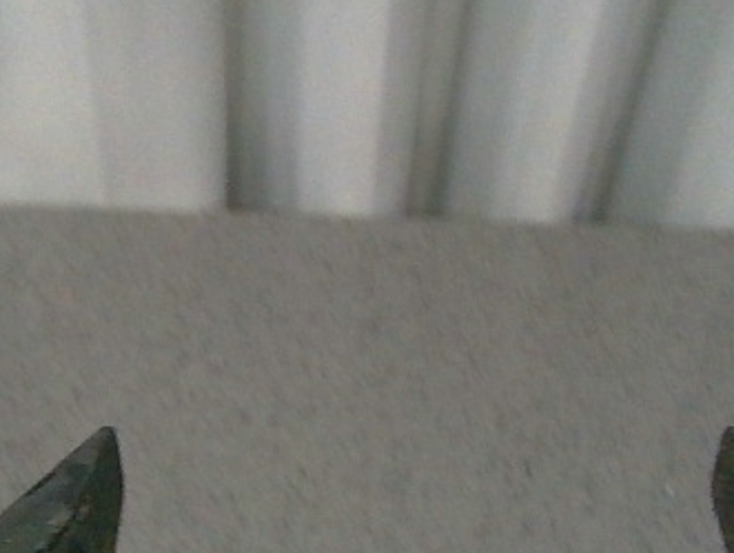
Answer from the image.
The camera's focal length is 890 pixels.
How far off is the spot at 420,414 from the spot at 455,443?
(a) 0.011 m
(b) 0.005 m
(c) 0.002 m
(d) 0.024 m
(d) 0.024 m
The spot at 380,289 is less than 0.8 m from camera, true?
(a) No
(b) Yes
(b) Yes
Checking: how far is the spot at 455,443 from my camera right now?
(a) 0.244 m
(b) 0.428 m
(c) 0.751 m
(b) 0.428 m
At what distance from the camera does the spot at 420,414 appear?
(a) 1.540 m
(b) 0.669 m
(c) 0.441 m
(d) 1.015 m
(c) 0.441 m
